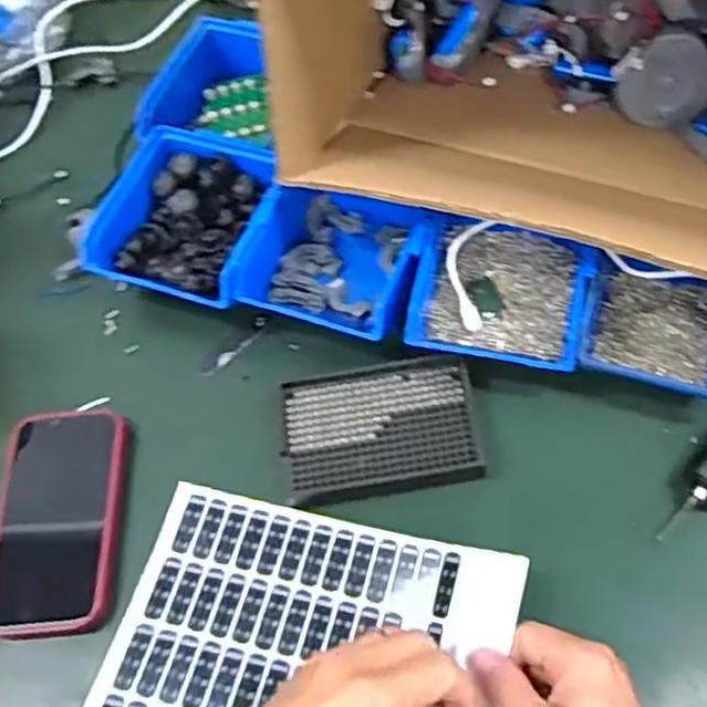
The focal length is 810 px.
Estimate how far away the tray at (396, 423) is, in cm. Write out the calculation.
Endpoints: (283, 450), (475, 418)
Physical size ~ 13.6 cm
Size in pixels = sqrt((475 - 283)**2 + (450 - 418)**2) = 195 px
Depth = focal length * physical size / size in pixels = 810 * 13.6 / 195 = 56.5 cm
